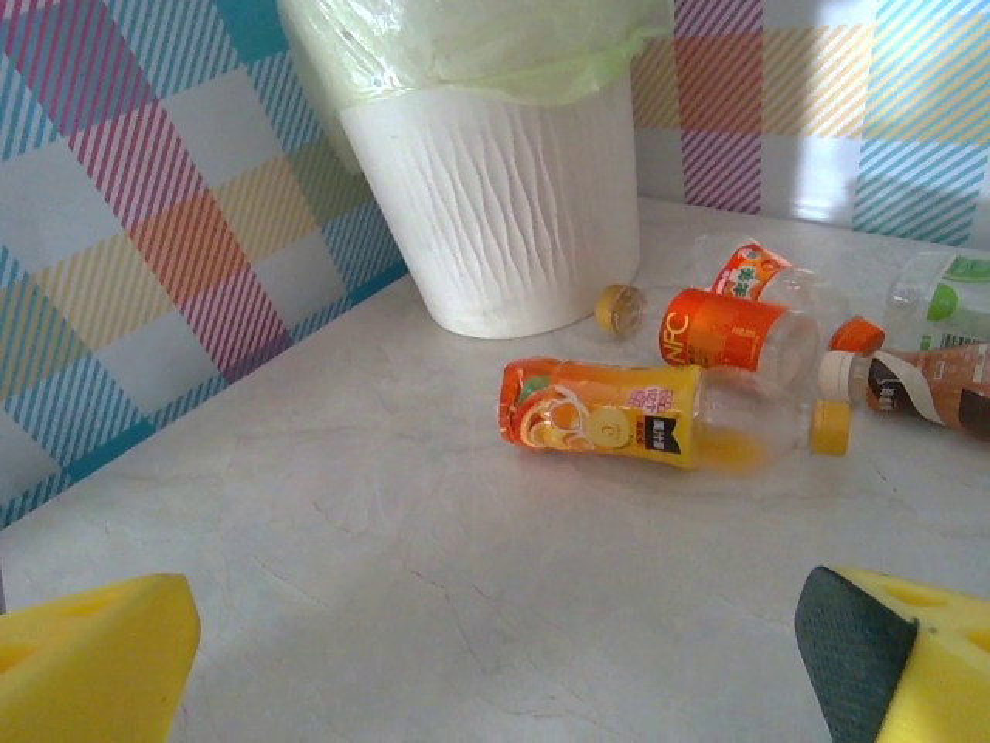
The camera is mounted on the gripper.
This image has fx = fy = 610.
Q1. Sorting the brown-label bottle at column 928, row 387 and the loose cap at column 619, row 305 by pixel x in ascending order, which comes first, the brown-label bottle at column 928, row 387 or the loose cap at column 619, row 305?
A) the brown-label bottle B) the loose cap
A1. B) the loose cap

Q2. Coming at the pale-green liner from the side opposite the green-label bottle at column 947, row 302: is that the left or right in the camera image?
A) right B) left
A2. B) left

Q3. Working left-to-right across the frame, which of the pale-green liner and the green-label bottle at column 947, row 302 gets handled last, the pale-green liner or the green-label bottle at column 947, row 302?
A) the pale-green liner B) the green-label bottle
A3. B) the green-label bottle

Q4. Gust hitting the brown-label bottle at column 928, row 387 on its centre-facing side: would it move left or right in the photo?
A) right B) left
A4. A) right

